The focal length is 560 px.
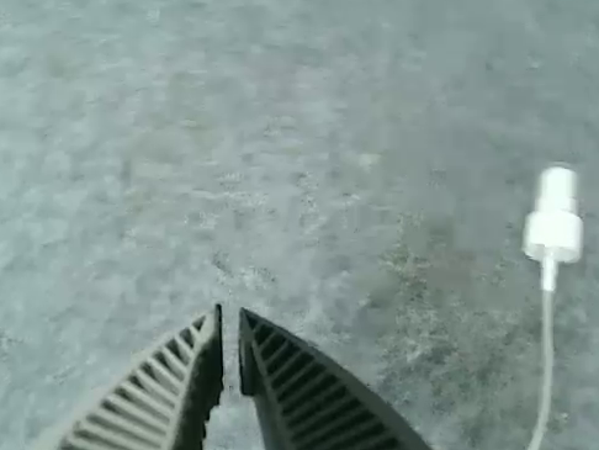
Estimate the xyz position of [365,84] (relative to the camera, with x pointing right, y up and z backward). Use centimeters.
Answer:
(3.2, 6.8, -27.3)

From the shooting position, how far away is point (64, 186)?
0.255 metres

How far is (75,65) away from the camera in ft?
0.913

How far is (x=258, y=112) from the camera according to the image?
0.882 feet

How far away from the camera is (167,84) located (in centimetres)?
27.4

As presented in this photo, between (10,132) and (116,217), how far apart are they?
2.80 inches

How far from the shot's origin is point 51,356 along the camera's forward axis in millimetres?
233

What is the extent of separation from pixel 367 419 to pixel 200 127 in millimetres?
197

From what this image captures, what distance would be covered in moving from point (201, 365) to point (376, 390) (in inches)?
5.24

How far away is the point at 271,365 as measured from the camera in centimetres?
11.7

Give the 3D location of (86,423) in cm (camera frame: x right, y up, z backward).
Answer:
(-3.6, -3.4, -9.2)

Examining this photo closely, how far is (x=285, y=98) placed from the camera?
0.271 m

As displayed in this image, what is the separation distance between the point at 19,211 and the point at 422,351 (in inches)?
7.45

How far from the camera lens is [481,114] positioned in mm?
266

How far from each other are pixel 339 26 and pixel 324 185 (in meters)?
0.087

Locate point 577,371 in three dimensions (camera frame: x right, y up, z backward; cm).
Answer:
(11.3, -6.0, -22.8)

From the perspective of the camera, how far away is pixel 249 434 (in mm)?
222

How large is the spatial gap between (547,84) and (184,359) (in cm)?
23.3
